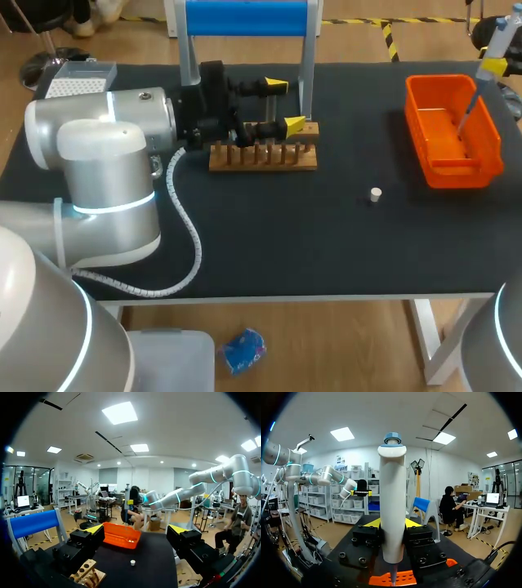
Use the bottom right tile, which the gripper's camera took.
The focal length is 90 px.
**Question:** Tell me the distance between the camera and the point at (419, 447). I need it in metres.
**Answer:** About 2.9 m.

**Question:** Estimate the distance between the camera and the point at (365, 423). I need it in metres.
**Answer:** About 1.6 m.

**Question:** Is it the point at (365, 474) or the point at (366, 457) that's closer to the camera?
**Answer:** The point at (365, 474).

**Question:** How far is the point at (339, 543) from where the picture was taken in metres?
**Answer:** About 0.4 m.

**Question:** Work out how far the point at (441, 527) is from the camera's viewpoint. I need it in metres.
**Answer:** About 2.0 m.

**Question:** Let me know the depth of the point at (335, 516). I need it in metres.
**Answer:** About 2.1 m.

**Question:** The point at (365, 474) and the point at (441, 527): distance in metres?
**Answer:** About 2.6 m.

